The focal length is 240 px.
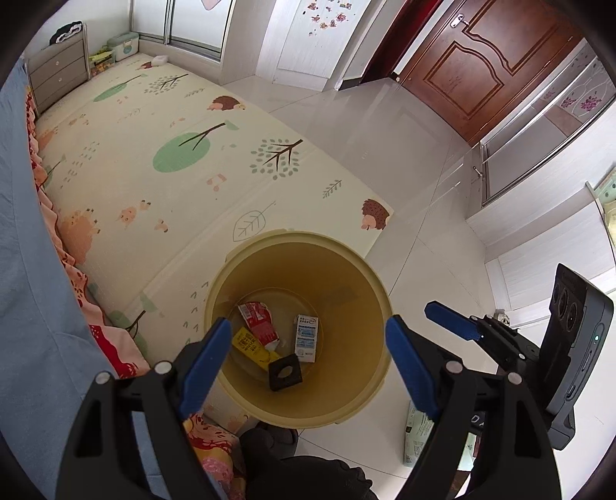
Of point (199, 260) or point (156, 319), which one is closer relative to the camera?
point (156, 319)

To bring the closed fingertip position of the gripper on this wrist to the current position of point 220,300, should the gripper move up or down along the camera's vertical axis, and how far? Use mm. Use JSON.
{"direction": "down", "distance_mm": 25}

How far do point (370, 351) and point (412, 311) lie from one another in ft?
1.384

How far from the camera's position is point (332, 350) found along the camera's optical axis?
0.493 metres

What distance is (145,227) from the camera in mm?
523

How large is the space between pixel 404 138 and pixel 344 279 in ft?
3.683

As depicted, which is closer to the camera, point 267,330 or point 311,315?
point 267,330

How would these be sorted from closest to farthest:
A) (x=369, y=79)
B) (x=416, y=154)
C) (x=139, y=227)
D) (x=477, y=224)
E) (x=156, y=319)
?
1. (x=156, y=319)
2. (x=139, y=227)
3. (x=477, y=224)
4. (x=416, y=154)
5. (x=369, y=79)

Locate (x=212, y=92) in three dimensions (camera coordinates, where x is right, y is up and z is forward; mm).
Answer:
(-427, 736, 792)

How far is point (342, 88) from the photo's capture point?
1125 millimetres

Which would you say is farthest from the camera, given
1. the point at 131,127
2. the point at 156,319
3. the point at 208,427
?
the point at 131,127

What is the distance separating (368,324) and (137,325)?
51.6cm

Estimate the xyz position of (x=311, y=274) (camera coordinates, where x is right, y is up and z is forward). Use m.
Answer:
(0.005, -0.030, 0.461)

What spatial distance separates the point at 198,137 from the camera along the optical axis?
68.0cm

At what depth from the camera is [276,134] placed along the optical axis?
2.607ft

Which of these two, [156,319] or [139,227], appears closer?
[156,319]

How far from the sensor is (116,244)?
0.476 metres

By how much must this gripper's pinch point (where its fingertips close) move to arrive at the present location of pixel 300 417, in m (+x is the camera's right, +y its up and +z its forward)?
(-0.012, -0.181, 0.139)

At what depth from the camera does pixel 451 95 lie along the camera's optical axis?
4.461 ft

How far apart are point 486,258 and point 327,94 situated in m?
1.218

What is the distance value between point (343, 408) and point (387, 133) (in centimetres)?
125.5

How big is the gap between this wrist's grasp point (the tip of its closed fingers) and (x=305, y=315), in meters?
0.448

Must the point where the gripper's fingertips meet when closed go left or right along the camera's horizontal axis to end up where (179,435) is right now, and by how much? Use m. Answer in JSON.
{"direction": "left", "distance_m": 0.036}

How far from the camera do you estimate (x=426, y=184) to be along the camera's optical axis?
1023 mm

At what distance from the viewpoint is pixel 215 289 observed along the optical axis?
289mm

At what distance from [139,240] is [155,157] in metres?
0.302

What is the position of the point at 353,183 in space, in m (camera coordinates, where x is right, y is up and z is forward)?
(0.161, 0.273, 0.819)
